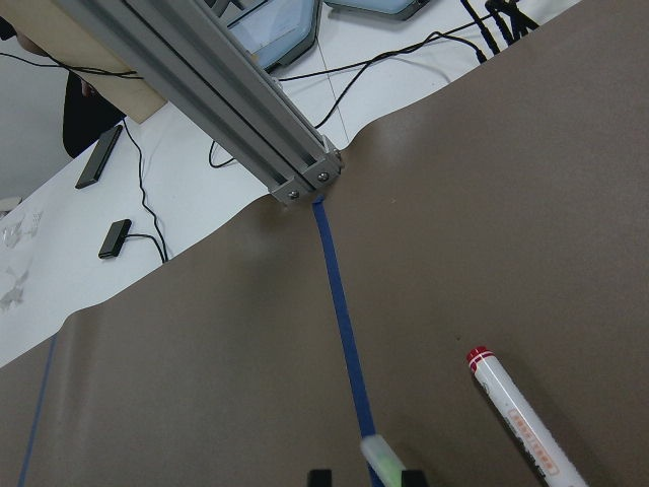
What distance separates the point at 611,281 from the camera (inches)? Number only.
10.1
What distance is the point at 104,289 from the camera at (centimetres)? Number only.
77.5
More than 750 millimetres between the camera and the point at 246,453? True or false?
False.
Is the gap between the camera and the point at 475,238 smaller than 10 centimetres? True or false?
False.
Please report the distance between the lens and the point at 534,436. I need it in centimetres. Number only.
23.1
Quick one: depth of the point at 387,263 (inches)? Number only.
13.7
